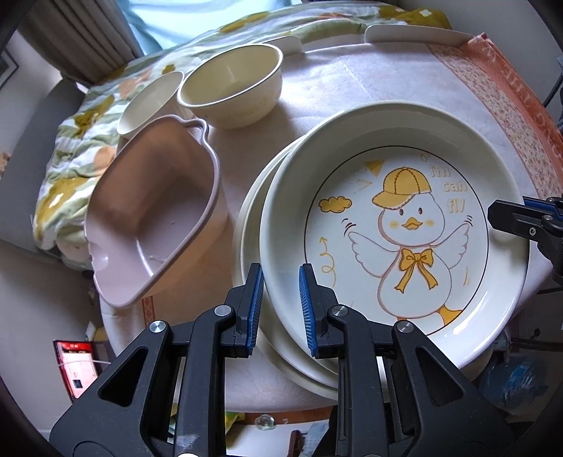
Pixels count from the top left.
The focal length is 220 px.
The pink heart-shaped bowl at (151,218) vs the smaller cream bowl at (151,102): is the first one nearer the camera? yes
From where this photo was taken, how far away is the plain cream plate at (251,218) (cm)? The z-distance from the camera to the plain cream plate at (251,218) is 13.3cm.
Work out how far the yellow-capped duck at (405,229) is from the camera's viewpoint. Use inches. The camera is separated from the yellow-capped duck at (405,229) by 5.1in.
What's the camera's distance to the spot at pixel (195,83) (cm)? Looking through the camera, the spot at pixel (195,83) is about 19.7cm away.
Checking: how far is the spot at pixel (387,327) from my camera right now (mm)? The camera is separated from the spot at pixel (387,327) by 68mm.
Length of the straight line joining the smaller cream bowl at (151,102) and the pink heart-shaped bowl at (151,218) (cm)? Measured point to point, the smaller cream bowl at (151,102) and the pink heart-shaped bowl at (151,218) are 18.0cm apart.
